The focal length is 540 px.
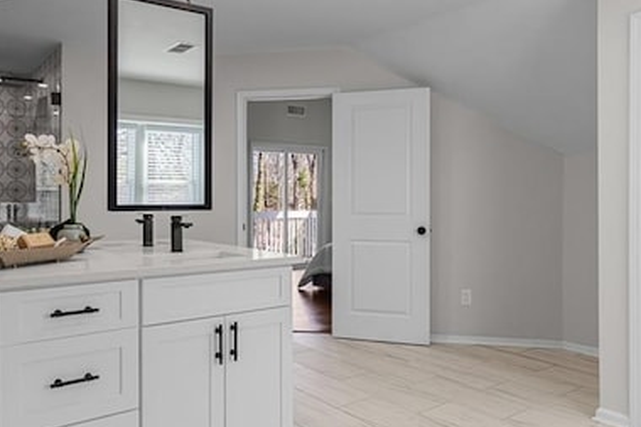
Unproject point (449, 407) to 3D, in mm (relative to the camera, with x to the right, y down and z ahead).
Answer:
(684, 1060, 3105)

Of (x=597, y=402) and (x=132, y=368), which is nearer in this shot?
(x=132, y=368)

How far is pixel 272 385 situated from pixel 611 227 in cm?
191

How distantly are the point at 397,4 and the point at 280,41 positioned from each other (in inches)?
43.5

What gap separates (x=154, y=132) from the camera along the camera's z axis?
2635 mm

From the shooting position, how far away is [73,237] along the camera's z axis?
2192 mm

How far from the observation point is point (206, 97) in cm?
274

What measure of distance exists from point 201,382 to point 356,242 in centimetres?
272

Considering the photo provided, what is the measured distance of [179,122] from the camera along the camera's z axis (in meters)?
2.71

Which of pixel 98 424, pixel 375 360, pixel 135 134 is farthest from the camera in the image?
pixel 375 360

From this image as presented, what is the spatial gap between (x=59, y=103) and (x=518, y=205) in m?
3.68

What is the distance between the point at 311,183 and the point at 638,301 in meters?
6.29

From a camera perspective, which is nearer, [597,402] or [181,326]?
[181,326]

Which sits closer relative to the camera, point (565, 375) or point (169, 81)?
point (169, 81)

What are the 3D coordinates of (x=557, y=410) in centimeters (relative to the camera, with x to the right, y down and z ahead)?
(124, 106, 313)

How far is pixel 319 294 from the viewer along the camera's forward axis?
21.8 ft

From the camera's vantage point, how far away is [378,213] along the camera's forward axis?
452cm

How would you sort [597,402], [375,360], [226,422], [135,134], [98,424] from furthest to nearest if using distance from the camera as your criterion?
[375,360]
[597,402]
[135,134]
[226,422]
[98,424]

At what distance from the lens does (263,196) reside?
8.42 meters

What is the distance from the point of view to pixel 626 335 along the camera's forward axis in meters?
2.92

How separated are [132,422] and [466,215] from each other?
11.0 feet

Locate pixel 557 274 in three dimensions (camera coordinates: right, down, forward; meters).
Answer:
(1.76, 0.46, 4.42)

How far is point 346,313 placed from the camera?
15.1 feet
